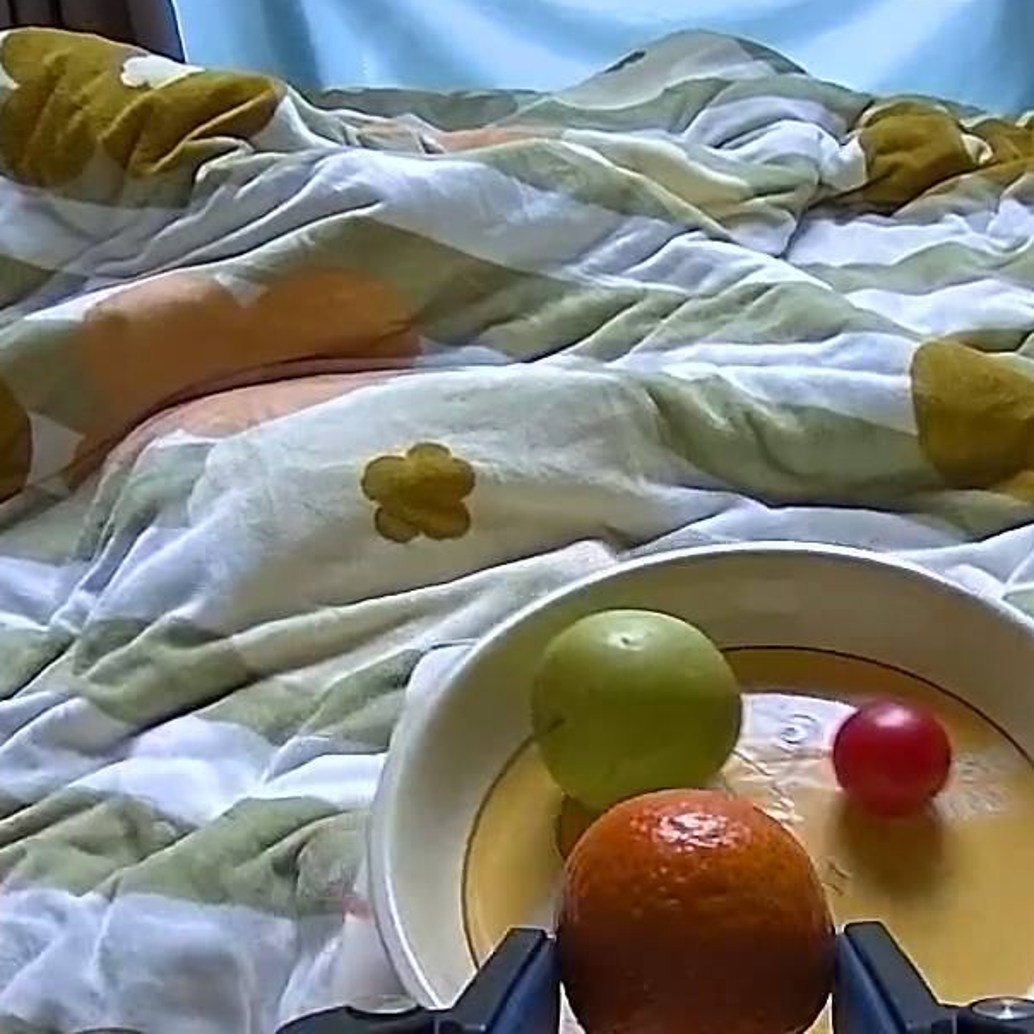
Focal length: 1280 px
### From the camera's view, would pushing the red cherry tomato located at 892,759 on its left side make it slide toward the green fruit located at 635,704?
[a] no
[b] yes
a

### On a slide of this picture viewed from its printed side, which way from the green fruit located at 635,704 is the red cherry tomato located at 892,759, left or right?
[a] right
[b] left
a

